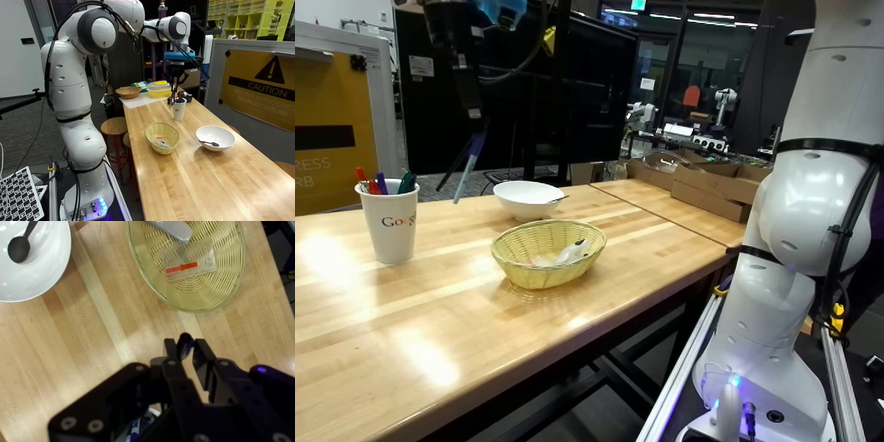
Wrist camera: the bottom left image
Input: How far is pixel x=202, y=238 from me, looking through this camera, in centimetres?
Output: About 39.3 cm
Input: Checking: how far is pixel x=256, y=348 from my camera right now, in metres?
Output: About 0.436 m
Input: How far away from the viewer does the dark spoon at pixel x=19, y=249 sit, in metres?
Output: About 0.355 m
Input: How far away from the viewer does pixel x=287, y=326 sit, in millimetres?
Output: About 435 mm
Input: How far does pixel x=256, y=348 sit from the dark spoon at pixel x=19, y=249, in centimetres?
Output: About 45.1 cm
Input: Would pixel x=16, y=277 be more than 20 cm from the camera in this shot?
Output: Yes
